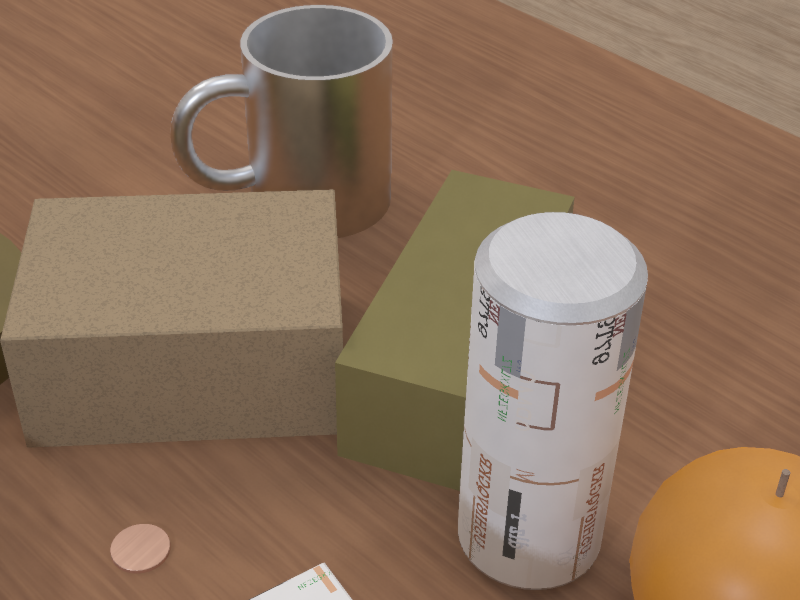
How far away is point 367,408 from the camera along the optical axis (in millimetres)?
492

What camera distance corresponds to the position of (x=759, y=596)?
388mm

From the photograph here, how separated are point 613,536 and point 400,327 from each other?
0.367 feet

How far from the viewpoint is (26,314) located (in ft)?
1.602

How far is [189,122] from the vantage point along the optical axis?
23.18 inches

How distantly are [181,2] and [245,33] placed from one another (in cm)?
22.5

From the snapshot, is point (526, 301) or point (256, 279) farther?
point (256, 279)

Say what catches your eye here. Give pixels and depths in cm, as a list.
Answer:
- mug (306, 111): 57.6 cm
- coin (140, 548): 47.6 cm

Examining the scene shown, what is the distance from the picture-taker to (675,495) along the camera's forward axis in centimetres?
41.7

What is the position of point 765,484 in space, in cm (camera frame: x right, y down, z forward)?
(11.4, 5.8, 40.6)

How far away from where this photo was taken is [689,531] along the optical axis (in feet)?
1.324

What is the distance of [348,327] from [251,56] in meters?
0.128

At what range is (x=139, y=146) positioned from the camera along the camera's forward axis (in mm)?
680

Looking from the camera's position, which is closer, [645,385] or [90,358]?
[90,358]

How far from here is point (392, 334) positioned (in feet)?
1.623

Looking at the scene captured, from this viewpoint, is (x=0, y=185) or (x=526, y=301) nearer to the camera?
(x=526, y=301)

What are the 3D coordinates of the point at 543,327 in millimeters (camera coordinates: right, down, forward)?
(42, 8, 383)

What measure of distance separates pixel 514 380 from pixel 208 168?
0.854 ft
